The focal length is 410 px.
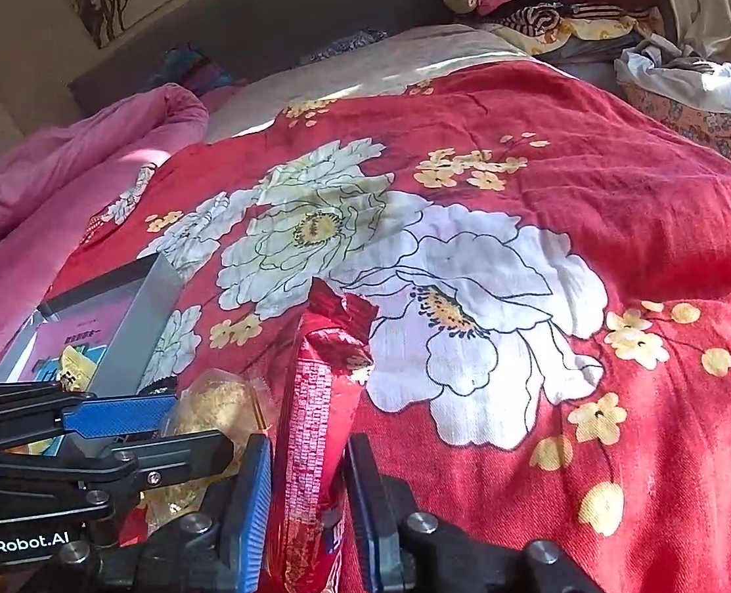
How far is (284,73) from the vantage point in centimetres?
154.3

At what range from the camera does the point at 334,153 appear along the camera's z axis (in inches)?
16.64

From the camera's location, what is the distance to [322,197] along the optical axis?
332 mm

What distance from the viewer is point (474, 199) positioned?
9.53 inches

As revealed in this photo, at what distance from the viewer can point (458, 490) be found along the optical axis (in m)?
0.132

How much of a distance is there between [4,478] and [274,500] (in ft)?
0.277

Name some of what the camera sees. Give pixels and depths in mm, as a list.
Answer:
- pink quilt (65, 172): 677 mm
- long red snack packet (316, 407): 100 mm

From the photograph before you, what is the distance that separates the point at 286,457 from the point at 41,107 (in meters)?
3.149

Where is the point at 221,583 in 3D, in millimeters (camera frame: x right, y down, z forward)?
(-26, 53, 58)

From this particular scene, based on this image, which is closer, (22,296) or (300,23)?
(22,296)

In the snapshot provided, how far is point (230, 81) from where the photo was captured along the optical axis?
5.807 ft

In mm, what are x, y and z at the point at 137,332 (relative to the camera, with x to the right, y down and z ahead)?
(-166, 24, 262)

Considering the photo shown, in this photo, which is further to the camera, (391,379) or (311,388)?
(391,379)

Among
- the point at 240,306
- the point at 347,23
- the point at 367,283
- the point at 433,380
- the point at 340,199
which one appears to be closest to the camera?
the point at 433,380

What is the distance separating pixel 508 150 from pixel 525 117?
8.1 cm

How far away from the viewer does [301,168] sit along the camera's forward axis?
42.7 cm

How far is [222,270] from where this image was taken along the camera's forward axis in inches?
12.10

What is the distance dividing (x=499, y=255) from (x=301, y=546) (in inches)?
6.22
